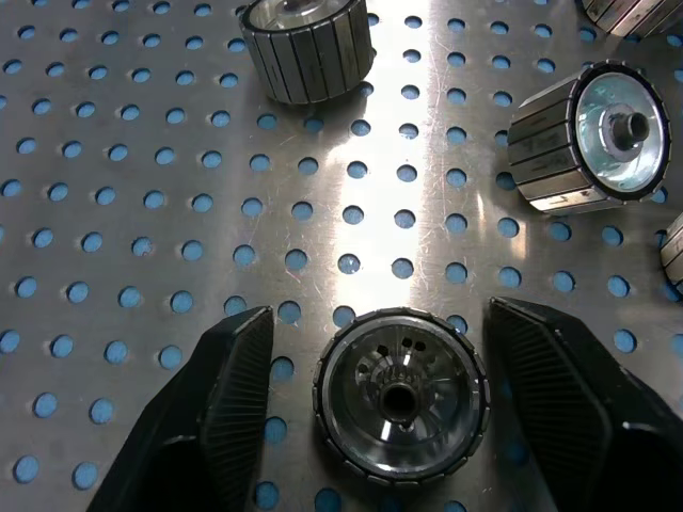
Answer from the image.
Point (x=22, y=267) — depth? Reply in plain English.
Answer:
11.9 cm from the camera.
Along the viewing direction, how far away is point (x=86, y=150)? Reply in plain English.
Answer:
The camera is 13.2 cm from point (x=86, y=150).
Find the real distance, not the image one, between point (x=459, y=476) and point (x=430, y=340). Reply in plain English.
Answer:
I'd say 3.5 cm.
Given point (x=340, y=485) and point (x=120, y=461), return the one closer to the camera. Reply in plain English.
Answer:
That would be point (x=120, y=461).
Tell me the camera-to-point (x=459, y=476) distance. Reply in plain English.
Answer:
I'd say 9.8 cm.
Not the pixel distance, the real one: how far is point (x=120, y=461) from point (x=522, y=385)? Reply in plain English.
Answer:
Looks like 7.7 cm.
